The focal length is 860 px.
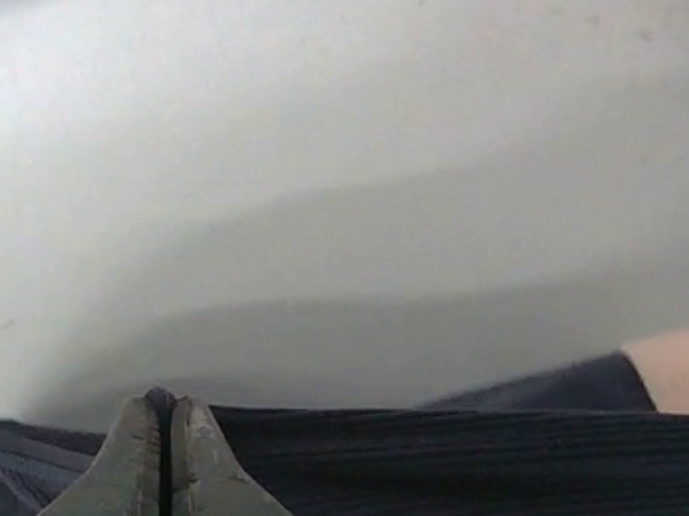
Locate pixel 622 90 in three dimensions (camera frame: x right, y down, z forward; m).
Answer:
(0.081, -0.050, 0.284)

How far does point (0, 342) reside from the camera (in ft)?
0.95

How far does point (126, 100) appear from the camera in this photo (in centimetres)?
30.0

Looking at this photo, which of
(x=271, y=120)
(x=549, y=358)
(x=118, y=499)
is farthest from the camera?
(x=271, y=120)

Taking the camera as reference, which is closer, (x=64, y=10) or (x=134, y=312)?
(x=134, y=312)

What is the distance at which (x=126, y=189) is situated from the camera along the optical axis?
29.4 centimetres

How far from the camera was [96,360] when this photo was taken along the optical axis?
0.931ft

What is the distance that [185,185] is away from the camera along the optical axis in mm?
292

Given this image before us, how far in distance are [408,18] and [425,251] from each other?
0.255 ft

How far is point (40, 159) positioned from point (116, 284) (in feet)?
0.18

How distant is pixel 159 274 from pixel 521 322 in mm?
117

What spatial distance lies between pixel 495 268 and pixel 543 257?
0.046 ft

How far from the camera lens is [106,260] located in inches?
11.43

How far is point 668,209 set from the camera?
0.28 m

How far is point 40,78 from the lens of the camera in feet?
1.00

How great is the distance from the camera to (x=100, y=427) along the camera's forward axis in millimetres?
280

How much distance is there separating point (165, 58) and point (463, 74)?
0.10 metres

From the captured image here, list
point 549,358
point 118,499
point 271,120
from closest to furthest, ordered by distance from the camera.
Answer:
point 118,499, point 549,358, point 271,120

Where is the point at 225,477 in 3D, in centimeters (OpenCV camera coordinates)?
(-1.5, 2.7, 10.2)

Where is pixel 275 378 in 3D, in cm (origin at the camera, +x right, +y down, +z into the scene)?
(-2.3, 3.9, 27.7)

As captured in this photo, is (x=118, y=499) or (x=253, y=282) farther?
(x=253, y=282)

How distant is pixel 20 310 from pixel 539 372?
0.17 meters
